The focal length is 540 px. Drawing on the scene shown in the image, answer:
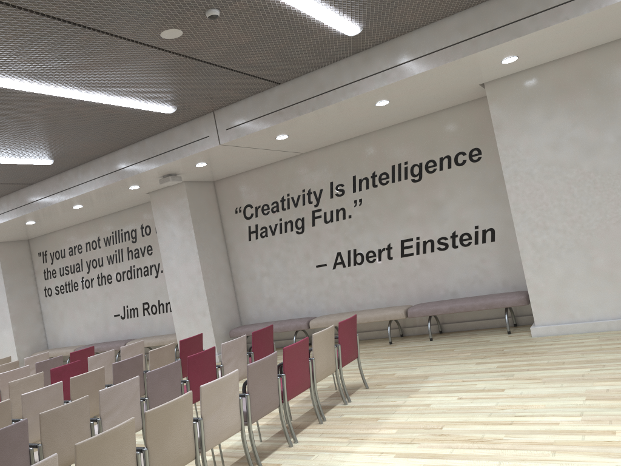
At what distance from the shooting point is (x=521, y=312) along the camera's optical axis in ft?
26.8

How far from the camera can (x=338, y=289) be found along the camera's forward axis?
9754mm

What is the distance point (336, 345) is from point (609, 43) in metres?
4.94

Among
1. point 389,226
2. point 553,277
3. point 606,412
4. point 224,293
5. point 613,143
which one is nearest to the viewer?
point 606,412

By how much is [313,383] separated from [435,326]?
3.87m

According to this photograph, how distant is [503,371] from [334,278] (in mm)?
4249

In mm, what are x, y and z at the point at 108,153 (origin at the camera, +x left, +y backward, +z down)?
(3419, -9091, -1346)

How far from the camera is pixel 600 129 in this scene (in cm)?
670

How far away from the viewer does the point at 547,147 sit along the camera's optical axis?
276 inches

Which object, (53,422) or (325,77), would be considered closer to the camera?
(53,422)

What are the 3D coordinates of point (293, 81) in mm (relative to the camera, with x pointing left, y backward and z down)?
(229, -7137, -2023)

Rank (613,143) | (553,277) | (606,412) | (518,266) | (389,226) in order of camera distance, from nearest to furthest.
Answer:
(606,412) → (613,143) → (553,277) → (518,266) → (389,226)

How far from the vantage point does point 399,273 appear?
9.12 metres

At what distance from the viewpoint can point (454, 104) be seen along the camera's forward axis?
8.25 m

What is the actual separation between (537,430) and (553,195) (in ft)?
12.3

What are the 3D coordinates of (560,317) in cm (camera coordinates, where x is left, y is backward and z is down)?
(-329, -710, 110)

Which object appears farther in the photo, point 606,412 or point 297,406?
point 297,406

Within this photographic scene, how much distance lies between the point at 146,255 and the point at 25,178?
3277 mm

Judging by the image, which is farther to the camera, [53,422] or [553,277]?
[553,277]

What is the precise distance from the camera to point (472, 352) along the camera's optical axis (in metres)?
7.05

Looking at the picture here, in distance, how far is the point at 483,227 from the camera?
8.35 m

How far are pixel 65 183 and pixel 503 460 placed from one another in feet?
28.5

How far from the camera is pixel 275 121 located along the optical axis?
24.0 feet
